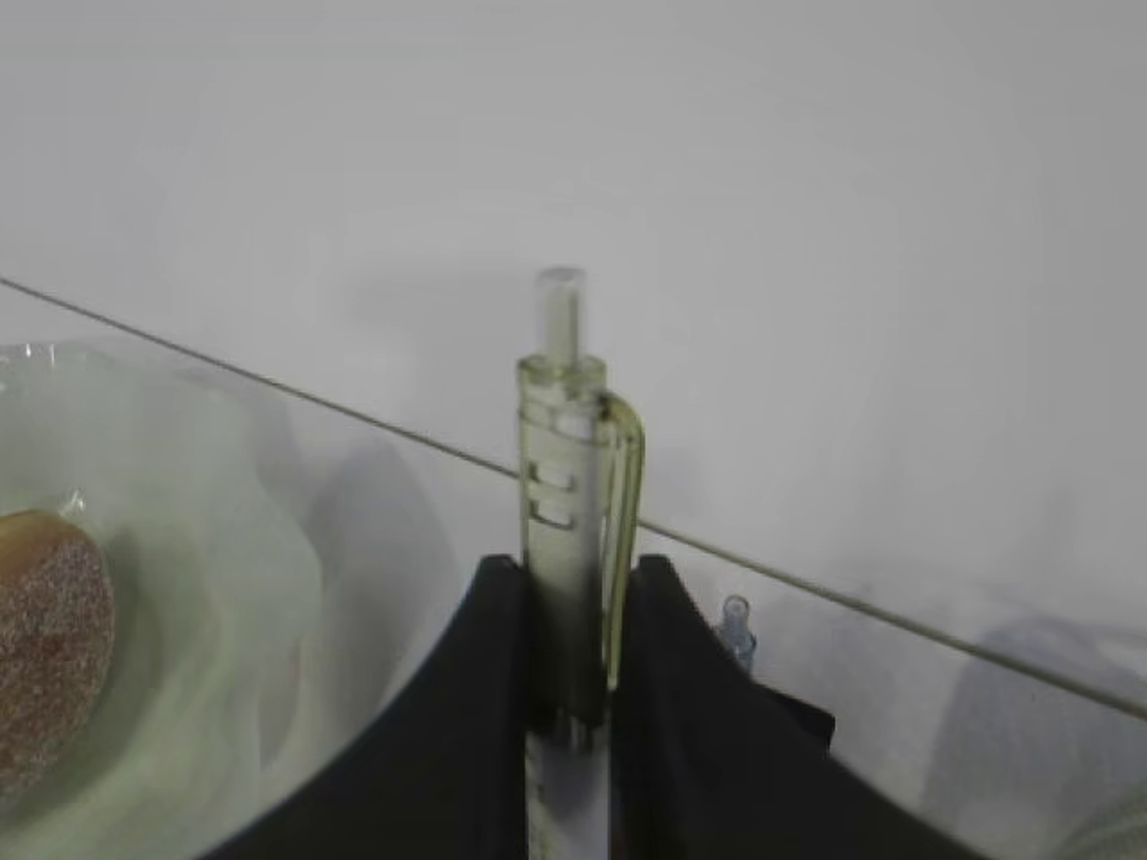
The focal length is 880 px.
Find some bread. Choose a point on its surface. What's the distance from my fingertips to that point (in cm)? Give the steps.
Where the fingertips would meet: pixel (568, 580), depth ≈ 12.1 cm
Bread: pixel (58, 613), depth ≈ 27.8 cm
Ahead = object depth − fingertip depth = 27.8 − 12.1 = 15.7 cm
Right of the fingertips ≈ -16.1 cm
Down from the fingertips ≈ 4.3 cm
Total distance = √(ahead² + right² + down²) = √(15.7² + (-16.1)² + 4.3²) = 22.9 cm
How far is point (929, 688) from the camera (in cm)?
32.3
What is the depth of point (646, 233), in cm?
43.3
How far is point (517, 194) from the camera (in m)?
0.443
